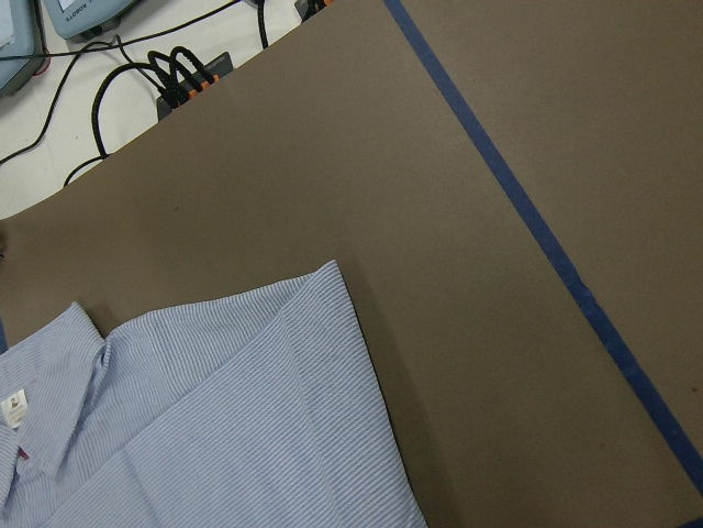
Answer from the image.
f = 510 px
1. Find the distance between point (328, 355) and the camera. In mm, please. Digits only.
313
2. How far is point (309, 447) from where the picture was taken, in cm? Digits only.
30.8
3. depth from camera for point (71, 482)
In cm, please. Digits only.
35.7
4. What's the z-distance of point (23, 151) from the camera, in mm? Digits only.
605
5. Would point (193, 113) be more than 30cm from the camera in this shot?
yes
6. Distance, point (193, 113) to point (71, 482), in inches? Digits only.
11.2
